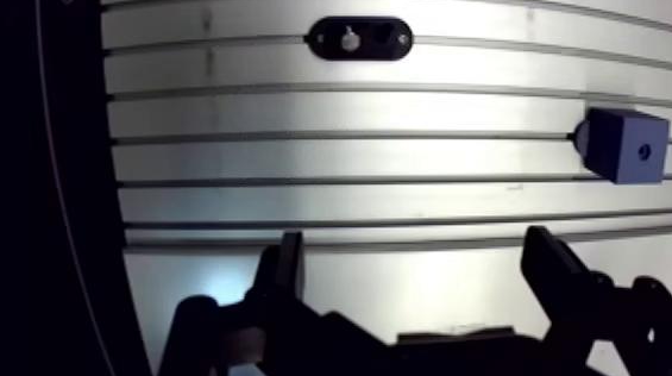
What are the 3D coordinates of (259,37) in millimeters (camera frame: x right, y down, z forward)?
(-78, -154, 445)

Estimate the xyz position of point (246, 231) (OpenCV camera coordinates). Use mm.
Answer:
(-100, 49, 505)

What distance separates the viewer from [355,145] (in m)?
0.482

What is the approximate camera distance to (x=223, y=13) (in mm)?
434

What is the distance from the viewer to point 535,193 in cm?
50.5

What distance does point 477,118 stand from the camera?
477 mm

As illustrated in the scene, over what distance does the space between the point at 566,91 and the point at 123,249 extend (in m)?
0.555

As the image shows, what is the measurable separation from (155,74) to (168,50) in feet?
0.096

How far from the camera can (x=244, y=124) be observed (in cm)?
47.0

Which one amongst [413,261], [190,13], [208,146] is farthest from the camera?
[413,261]

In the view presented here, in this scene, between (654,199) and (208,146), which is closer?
(208,146)

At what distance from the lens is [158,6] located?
16.82 inches

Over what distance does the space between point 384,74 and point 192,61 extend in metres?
0.201

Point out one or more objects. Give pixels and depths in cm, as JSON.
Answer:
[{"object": "slotted aluminium table", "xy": [345, 198], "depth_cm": 49.8}, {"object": "black oval holder", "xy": [375, 50], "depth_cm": 43.9}]

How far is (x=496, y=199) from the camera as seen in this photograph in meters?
0.506

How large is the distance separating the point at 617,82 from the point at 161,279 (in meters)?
0.599

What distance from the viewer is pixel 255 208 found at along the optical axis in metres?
0.497

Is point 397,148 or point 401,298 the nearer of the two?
point 397,148
